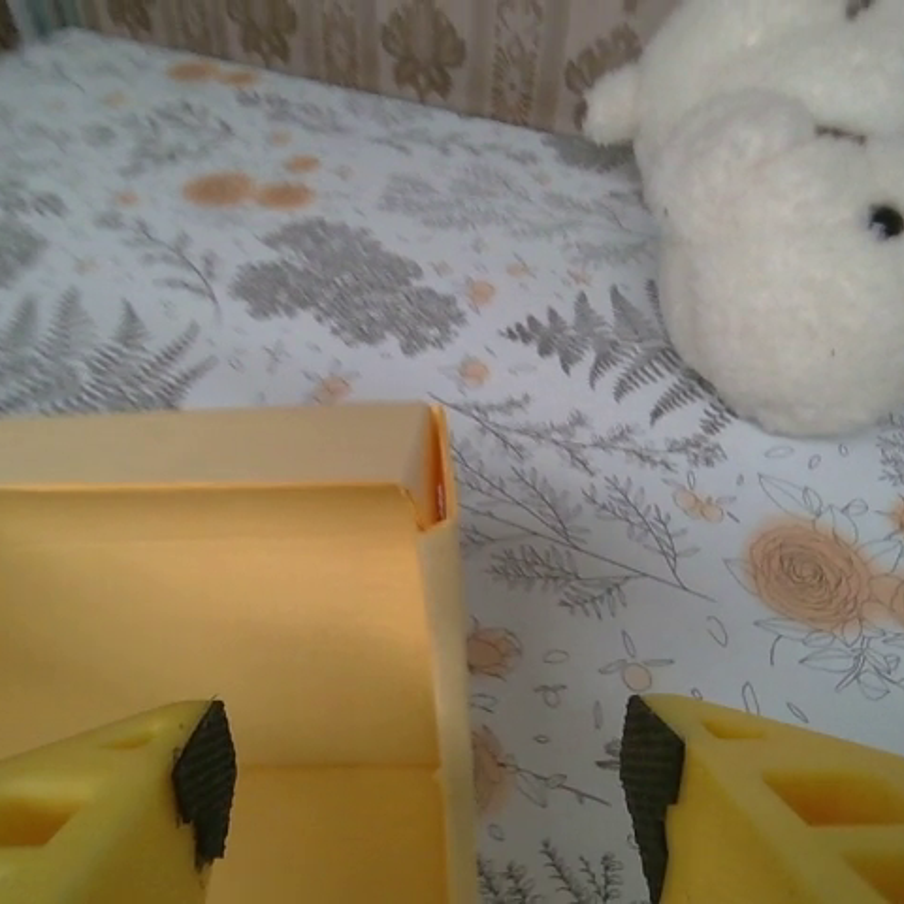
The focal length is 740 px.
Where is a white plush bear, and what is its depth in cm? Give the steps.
Position in the image: (823, 255)
Opposite edges: (779, 432), (848, 139)
Span in the image = sqrt((848 - 779)^2 + (432 - 139)^2) = 301 px
Actual span ≈ 10.8 cm
Distance = focal length * actual span / span in the image = 740 * 10.8 / 301 = 26.6 cm
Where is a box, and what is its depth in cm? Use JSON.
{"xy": [32, 582], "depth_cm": 16.4}
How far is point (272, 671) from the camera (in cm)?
17.5
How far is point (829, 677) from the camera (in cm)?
23.2
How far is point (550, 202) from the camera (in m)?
0.42
